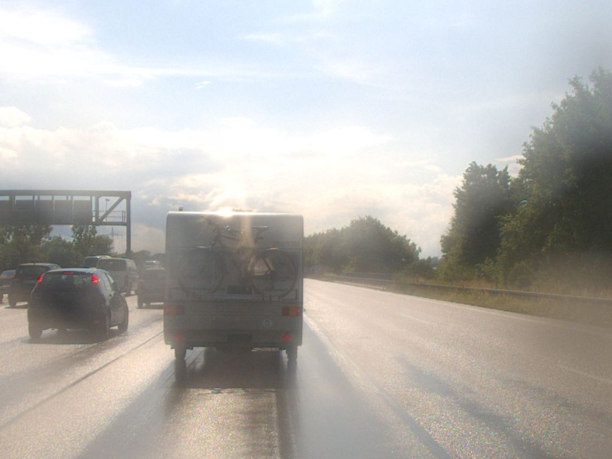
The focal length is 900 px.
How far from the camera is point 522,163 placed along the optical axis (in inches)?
1686

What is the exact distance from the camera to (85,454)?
7.32 meters

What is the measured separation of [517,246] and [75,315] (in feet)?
115

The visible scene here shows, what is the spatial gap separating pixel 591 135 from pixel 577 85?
132 inches

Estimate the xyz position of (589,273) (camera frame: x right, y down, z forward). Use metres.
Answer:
(11.73, 1.73, 37.33)

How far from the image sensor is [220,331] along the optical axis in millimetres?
13505

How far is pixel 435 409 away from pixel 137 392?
373 centimetres

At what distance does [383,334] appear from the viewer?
71.5 feet

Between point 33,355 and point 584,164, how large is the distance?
27521 mm

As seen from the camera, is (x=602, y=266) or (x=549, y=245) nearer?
(x=602, y=266)

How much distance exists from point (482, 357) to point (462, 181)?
5024 cm

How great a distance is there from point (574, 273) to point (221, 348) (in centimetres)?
3335

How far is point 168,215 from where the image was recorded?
1371 cm

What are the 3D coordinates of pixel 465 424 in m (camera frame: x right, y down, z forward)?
(1.60, 1.87, 9.00)

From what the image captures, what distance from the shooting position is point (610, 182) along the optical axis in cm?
3749

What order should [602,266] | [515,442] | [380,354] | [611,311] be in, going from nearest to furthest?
[515,442], [380,354], [611,311], [602,266]

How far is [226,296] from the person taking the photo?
13121 millimetres

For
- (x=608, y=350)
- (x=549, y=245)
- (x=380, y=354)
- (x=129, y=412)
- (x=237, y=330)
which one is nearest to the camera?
(x=129, y=412)

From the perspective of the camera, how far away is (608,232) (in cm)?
3865

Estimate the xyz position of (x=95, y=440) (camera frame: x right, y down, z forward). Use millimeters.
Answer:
(-1889, 1810, 8016)

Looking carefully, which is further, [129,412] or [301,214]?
[301,214]

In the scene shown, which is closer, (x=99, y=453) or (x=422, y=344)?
(x=99, y=453)

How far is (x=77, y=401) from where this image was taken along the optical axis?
10.7 m
